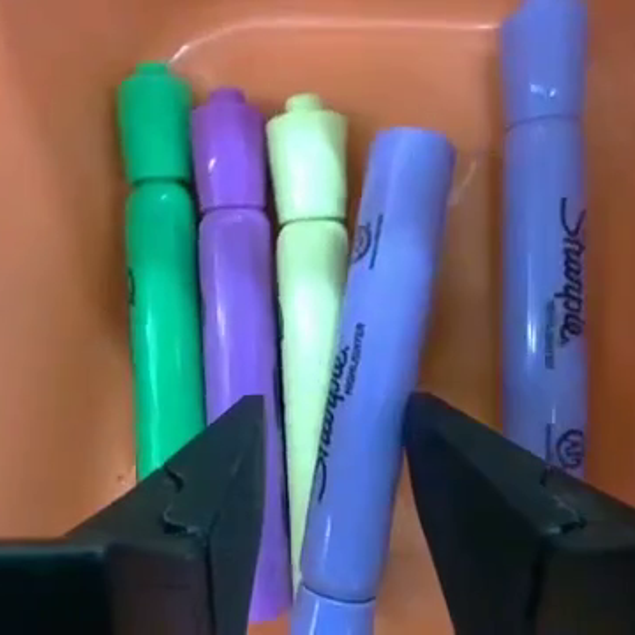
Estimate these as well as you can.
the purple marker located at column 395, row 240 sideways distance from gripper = 0.010 m to the right
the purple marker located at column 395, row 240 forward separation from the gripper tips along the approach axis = 0.010 m
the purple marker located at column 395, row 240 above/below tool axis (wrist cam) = 0.032 m up
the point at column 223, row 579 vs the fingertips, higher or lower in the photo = lower
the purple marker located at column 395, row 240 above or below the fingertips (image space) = above
